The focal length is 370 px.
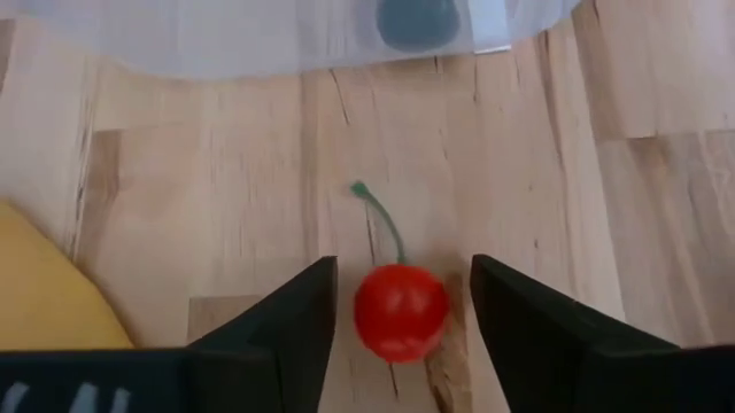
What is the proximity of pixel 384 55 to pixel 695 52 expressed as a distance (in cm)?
9.9

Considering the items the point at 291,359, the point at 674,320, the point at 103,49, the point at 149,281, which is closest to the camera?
the point at 291,359

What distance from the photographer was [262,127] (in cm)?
13.2

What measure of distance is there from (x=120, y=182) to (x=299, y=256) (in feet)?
0.24

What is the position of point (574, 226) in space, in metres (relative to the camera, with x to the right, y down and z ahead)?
(0.060, 0.005, 0.111)

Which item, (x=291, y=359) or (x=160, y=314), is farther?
(x=160, y=314)

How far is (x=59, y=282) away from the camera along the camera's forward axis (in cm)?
12.3

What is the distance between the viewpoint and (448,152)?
0.397 ft

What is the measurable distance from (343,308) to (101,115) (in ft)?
0.39

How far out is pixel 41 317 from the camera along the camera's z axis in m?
0.12

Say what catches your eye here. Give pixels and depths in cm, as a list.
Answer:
- red cherry [400, 312]: 9.9 cm

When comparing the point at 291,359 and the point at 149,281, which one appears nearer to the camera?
the point at 291,359

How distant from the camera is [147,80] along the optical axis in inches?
5.64

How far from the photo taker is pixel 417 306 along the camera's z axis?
0.325 ft

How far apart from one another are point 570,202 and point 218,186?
0.12 m

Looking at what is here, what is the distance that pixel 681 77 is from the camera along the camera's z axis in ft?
0.38

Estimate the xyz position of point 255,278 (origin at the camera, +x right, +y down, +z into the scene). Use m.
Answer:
(-0.038, 0.022, 0.120)

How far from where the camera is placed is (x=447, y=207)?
0.385ft
